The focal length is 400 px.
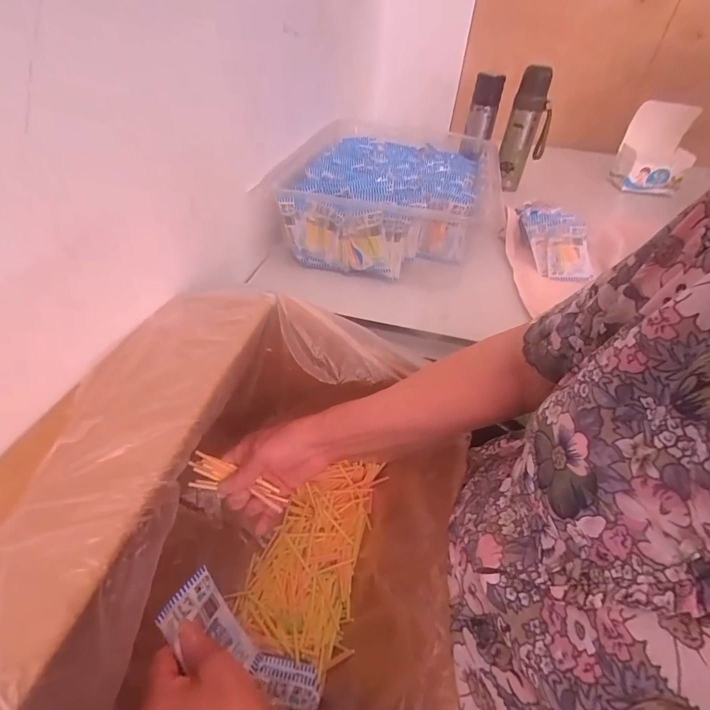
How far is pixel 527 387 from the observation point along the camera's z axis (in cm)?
34.4

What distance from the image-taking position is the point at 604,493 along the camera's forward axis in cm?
20.9

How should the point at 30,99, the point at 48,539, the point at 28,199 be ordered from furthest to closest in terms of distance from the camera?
the point at 28,199 → the point at 30,99 → the point at 48,539

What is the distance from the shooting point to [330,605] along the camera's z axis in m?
0.474

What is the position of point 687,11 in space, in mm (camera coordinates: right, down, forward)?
(895, -925, 1062)

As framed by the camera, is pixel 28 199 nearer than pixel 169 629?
No

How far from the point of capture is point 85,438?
0.914 feet

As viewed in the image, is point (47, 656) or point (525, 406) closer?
point (47, 656)

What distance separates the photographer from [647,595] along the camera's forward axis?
176 mm

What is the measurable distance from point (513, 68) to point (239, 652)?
1.639 m

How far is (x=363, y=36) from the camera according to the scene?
3.597 feet

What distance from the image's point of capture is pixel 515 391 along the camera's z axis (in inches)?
13.76

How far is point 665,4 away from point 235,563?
5.746 ft

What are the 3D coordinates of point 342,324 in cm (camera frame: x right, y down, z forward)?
(-1.4, -3.4, 43.9)

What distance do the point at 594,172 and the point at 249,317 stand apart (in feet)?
4.406

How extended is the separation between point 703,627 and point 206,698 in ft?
0.960

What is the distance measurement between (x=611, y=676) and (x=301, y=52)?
50.66 inches

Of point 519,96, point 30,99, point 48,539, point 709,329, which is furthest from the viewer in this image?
point 519,96

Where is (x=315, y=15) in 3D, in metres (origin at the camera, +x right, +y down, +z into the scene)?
(-0.089, -0.771, 0.898)

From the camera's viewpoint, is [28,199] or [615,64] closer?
[28,199]

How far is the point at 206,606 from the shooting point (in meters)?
0.361

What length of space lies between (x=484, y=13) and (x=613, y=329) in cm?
133.0

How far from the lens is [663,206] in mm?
1063
